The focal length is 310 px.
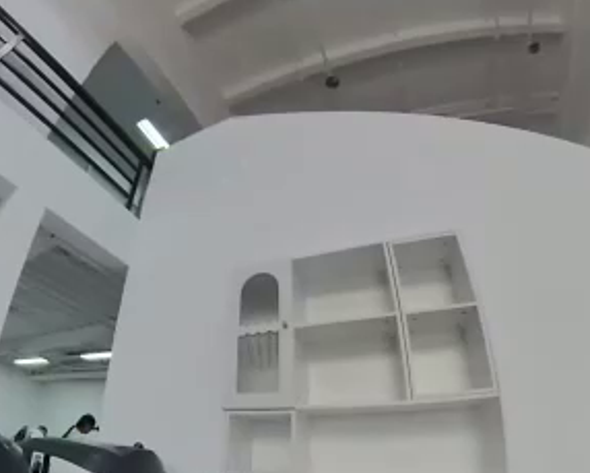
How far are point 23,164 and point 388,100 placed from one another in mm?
5316

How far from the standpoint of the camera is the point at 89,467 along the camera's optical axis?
69.2 centimetres

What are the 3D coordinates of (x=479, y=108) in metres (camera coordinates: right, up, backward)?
(3.152, 2.263, -5.238)

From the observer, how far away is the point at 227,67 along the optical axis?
498.0 cm

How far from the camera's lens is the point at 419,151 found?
1.849m

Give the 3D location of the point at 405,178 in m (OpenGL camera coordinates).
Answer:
(0.597, 0.322, -1.753)

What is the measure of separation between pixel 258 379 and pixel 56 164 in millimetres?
1824

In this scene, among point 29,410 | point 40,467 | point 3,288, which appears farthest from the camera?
point 29,410

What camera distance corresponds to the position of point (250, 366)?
113.9 cm

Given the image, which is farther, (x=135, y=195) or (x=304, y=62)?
(x=304, y=62)

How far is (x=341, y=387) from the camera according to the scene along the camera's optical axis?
3.964ft

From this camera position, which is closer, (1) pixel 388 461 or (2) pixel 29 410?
(1) pixel 388 461

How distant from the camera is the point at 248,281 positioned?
1352 millimetres

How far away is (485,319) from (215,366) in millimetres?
1173

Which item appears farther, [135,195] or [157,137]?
[157,137]

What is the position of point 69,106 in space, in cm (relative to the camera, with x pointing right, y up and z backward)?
(-174.2, 117.7, -214.9)

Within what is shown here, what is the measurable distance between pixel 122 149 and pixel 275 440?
3072mm

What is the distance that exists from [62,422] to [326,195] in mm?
6078

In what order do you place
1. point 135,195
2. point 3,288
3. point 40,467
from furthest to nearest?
point 135,195 → point 3,288 → point 40,467

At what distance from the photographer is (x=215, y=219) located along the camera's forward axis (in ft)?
6.592

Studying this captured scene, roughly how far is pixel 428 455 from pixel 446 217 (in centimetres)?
106.3

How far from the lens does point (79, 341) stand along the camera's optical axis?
3743mm

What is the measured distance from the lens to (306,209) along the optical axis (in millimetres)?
1815
